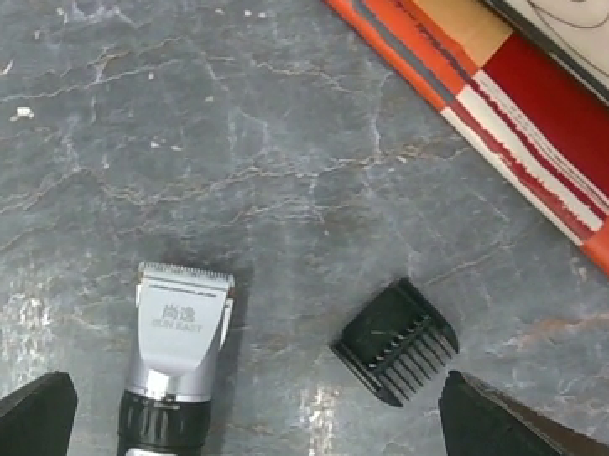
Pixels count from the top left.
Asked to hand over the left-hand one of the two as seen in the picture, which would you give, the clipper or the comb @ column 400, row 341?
the clipper
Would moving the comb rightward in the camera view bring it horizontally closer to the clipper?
no
